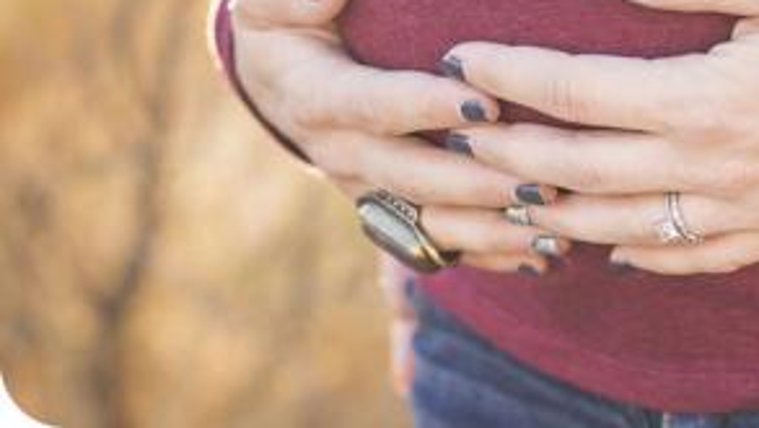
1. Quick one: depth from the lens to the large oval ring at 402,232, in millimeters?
834 millimeters
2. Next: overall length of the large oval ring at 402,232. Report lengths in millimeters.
40 millimeters
